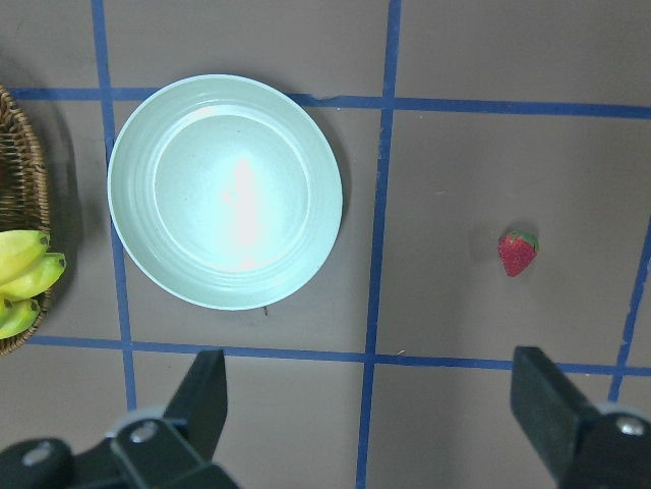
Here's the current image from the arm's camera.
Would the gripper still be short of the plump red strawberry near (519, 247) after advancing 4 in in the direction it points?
yes

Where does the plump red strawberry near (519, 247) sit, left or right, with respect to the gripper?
right

